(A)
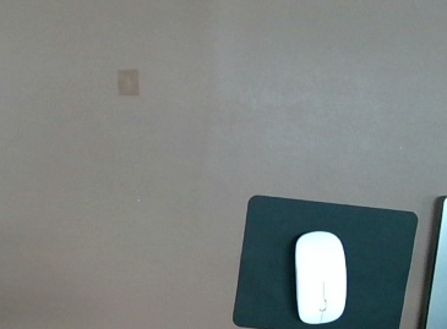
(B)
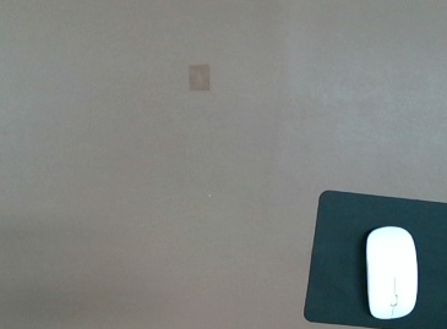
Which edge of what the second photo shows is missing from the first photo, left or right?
left
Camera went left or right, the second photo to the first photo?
right
